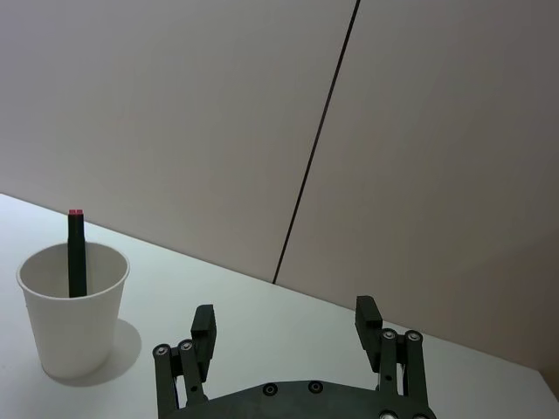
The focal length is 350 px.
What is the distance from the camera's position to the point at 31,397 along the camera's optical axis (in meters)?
0.302

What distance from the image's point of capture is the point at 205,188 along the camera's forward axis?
49.0 cm

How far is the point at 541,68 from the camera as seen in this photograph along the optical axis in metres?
0.343

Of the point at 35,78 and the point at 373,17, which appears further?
the point at 35,78

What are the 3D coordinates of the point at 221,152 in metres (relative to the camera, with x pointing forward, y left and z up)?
(0.464, 0.076, 0.077)

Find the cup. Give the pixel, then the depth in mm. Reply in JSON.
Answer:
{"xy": [74, 324], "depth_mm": 280}

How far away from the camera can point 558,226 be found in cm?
39.5

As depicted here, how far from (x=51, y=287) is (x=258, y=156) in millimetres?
271

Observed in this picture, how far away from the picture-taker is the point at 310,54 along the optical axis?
39.2cm

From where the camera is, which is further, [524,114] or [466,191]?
[466,191]

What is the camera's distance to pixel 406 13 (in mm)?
355

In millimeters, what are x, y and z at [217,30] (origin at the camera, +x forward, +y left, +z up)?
(407, 72, 214)

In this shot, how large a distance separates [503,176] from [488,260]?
0.110 meters

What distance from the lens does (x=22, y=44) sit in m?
0.473

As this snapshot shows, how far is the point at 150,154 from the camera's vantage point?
490mm

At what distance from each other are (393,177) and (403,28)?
165 millimetres
